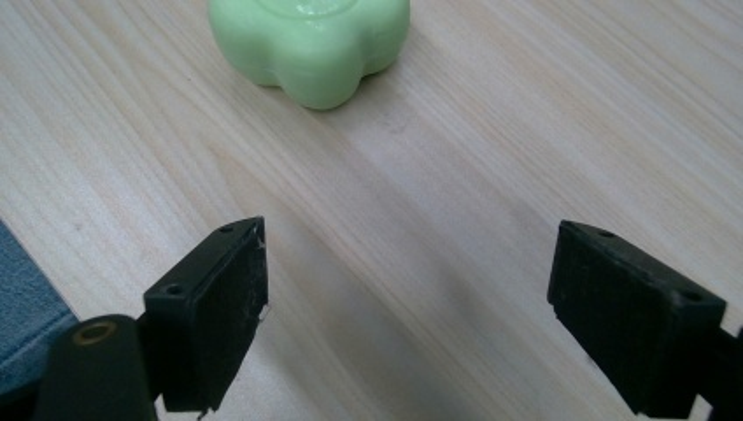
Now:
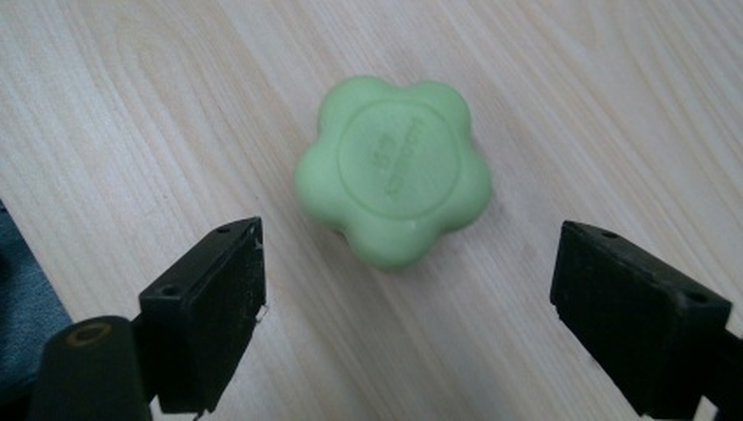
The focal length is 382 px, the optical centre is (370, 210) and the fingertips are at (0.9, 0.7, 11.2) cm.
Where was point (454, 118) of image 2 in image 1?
out of view
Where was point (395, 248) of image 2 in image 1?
[316, 48]
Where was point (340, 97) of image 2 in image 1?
out of view
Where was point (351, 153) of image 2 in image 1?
out of view
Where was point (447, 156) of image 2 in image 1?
out of view
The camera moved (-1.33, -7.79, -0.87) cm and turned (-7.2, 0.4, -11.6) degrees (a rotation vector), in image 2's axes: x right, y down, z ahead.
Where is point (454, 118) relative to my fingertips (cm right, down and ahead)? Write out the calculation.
In image 1: out of view, so can't triangulate
Estimated depth ≈ 12.2 cm
Right of the camera = (x - centre x) · depth / focal length = (454 - 370) · 12.2 / 382 = 2.7 cm
Down from the camera = (y - centre y) · depth / focal length = (118 - 210) · 12.2 / 382 = -2.9 cm
Offset = (right, down, depth) - fingertips = (2.7, -2.9, 12.2) - (0.9, 0.7, 11.2) = (1.8, -3.6, 1.0) cm
Between the fingers? no
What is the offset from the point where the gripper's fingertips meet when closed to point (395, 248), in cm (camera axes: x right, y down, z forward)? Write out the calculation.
In image 1: (316, 48)
Lens distortion: small
Without the rotation = (316, 48) rotated by (7.2, -0.4, 11.6) degrees = (351, -21)
Parallax in y = -21 - 248 = -269 px
Pixels from centre = -21 - 210 = -231 px
Depth = (focal length · move down - pixels from centre · move ahead) / parallax = (382 · (-7.79) - (-231) · (-0.87)) / (-269) = (-2975.78 - 200.97) / (-269) = -3176.75 / (-269) = 11.8 cm
Right of the camera = (x - centre x) · depth / focal length = (395 - 370) · 11.8 / 382 = 0.8 cm
Down from the camera = (y - centre y) · depth / focal length = (248 - 210) · 11.8 / 382 = 1.2 cm
Offset = (right, down, depth) - fingertips = (0.8, 1.2, 11.8) - (0.9, 0.7, 11.2) = (-0.1, 0.5, 0.6) cm
Between the fingers? yes
